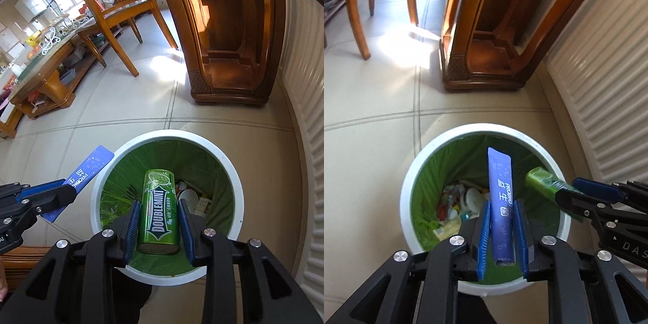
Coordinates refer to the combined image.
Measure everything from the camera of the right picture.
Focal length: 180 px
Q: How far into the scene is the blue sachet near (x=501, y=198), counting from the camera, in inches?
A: 4.6 inches.
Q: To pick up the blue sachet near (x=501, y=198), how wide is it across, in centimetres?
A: 1.5 centimetres.
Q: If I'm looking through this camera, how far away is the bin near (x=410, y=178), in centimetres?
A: 20.8 centimetres.
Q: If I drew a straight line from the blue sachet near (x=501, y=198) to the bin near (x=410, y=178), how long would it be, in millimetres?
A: 145 millimetres.
